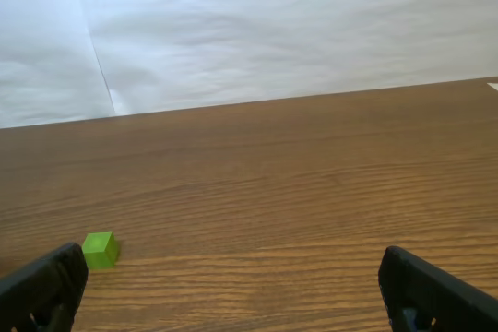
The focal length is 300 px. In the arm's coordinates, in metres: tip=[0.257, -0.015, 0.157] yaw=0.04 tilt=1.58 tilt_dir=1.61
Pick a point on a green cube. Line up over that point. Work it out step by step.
Green cube: pixel (100, 245)
Where the gripper would land: below the image
Offset right in the image ≈ -0.156 m
Offset up in the image ≈ 0.132 m
Image right, in the arm's axes = (cos(yaw), sin(yaw)) = (cos(0.04), sin(0.04)) = (0.999, 0.040)
Image up, in the arm's axes = (-sin(yaw), cos(yaw)) = (-0.040, 0.999)
Move = offset right × image right + offset up × image up = -0.156 × (0.999, 0.040) + 0.132 × (-0.040, 0.999) = (-0.161, 0.126) m
Goal = tip + move = (0.257, -0.015) + (-0.161, 0.126) = (0.096, 0.111) m
Distance to move = √((-0.161)² + 0.126²) = 0.204 m
Lined up before moving (within 0.02 m)? 0.204 ≥ 0.02, so no
